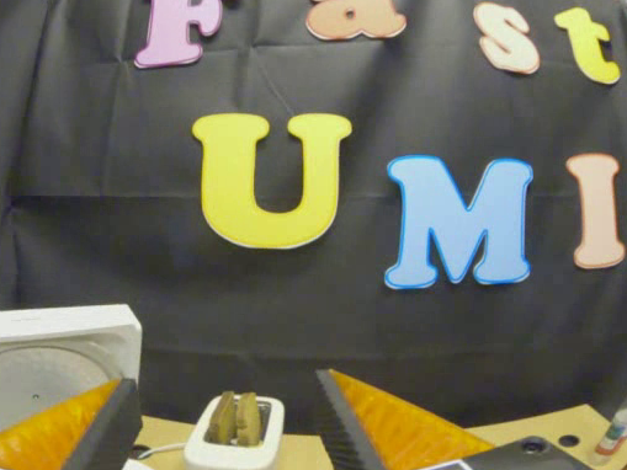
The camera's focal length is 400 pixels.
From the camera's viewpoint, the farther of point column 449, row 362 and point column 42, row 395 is point column 449, row 362.
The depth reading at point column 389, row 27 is 85 centimeters.
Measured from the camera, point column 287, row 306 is 86 centimeters away.
